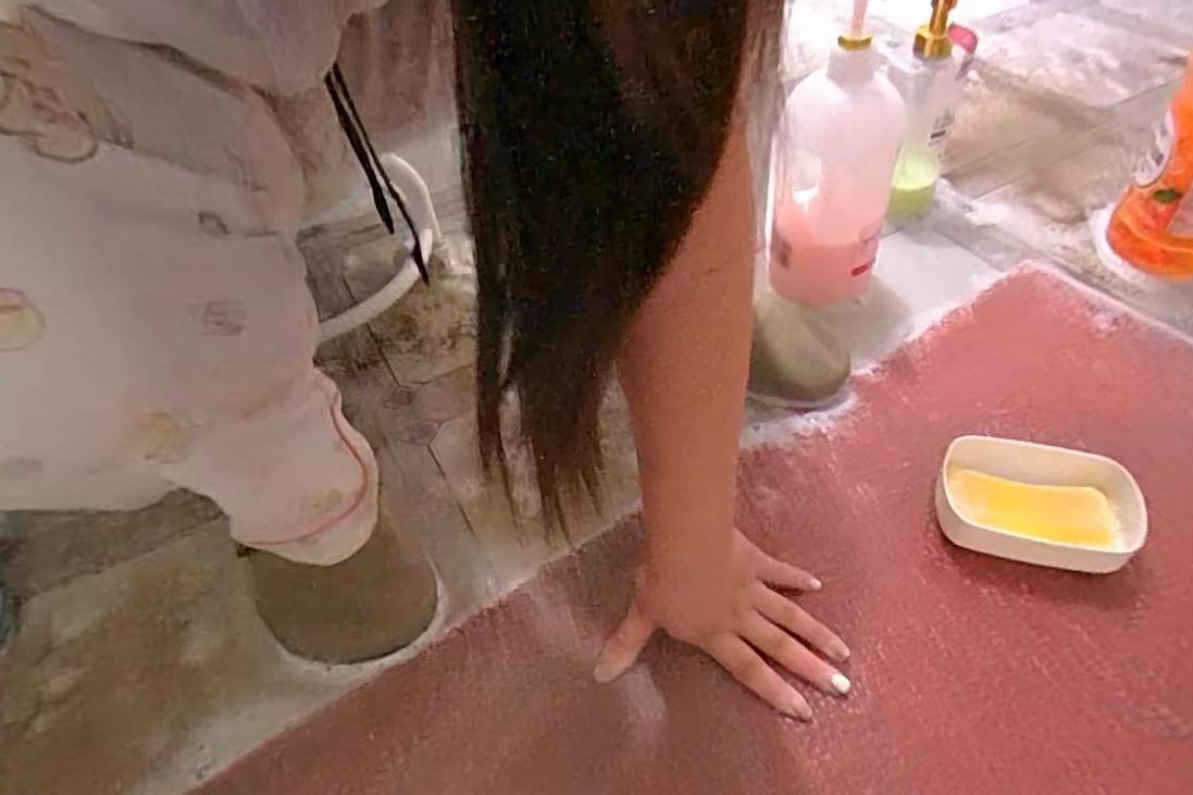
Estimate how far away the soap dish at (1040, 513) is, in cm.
48.7
